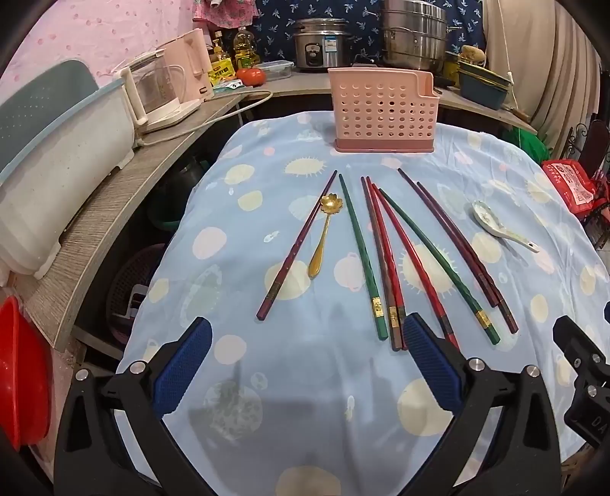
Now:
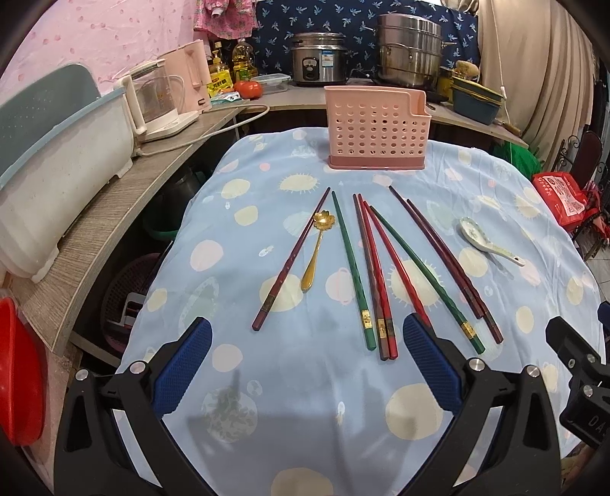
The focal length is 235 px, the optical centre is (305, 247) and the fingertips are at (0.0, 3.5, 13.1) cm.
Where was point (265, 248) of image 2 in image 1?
[270, 233]
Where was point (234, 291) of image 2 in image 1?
[238, 278]
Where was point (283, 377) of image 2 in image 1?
[289, 368]
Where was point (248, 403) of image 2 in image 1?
[252, 398]
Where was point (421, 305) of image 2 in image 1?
[434, 291]
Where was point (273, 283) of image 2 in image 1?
[279, 270]
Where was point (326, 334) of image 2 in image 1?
[335, 323]
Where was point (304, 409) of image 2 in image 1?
[311, 403]
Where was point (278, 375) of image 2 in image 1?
[284, 367]
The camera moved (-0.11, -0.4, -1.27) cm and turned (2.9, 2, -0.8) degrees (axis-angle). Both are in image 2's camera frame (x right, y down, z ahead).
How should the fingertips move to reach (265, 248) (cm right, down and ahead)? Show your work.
Same point in image 1: (270, 233)
Lens distortion: small
Corrected for the turn = (270, 233) rotated by (-2.9, -2, 0.8) degrees = (262, 244)
Shift in y = 244 - 248 = -4 px, too small to triangulate
Estimated depth ≈ 28.2 cm
Right of the camera = (x - centre x) × depth / focal length = (265 - 305) × 28.2 / 235 = -4.8 cm
Down from the camera = (y - centre y) × depth / focal length = (248 - 247) × 28.2 / 235 = 0.1 cm
From the fingertips = (right, down, depth) - fingertips = (-4.8, 0.1, 28.2) - (0.0, 3.5, 13.1) = (-4.8, -3.4, 15.1) cm
Between the fingers? no
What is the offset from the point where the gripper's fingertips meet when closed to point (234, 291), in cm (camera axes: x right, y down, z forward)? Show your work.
Same point in image 1: (238, 278)
Lens distortion: small
Corrected for the turn = (238, 278) rotated by (-2.9, -2, 0.8) degrees = (228, 290)
Shift in x = 228 - 234 = -6 px, too small to triangulate
Estimated depth ≈ 24.4 cm
Right of the camera ≈ -7.7 cm
Down from the camera ≈ 4.7 cm
From the fingertips = (right, down, depth) - fingertips = (-7.7, 4.7, 24.4) - (0.0, 3.5, 13.1) = (-7.7, 1.2, 11.3) cm
Between the fingers? no
